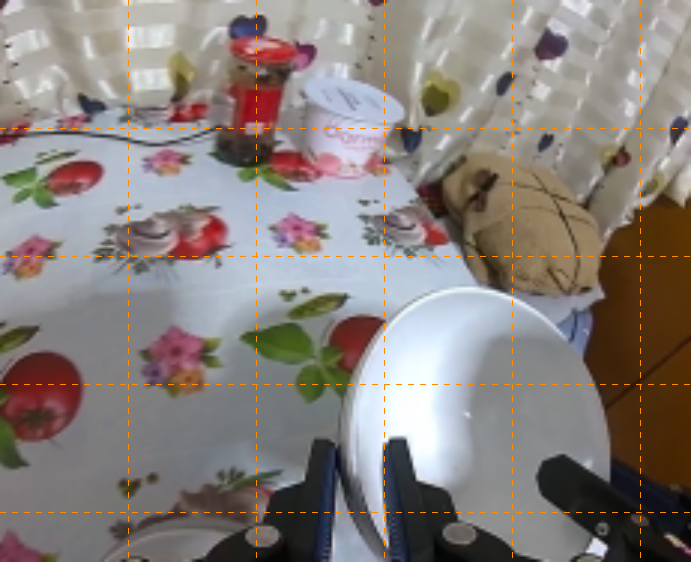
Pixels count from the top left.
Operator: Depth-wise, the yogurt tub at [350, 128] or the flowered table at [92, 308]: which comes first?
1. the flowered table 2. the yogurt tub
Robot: 1. the flowered table
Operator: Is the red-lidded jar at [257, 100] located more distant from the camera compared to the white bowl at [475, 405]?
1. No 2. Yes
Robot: 2. Yes
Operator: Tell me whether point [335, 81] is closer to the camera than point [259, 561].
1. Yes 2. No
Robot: 2. No
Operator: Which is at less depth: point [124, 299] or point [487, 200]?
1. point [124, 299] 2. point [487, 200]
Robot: 1. point [124, 299]
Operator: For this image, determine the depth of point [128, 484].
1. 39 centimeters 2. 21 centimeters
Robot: 2. 21 centimeters
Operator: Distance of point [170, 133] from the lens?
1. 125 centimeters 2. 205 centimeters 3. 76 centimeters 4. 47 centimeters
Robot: 4. 47 centimeters
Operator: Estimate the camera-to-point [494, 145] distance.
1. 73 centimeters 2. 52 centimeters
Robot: 1. 73 centimeters
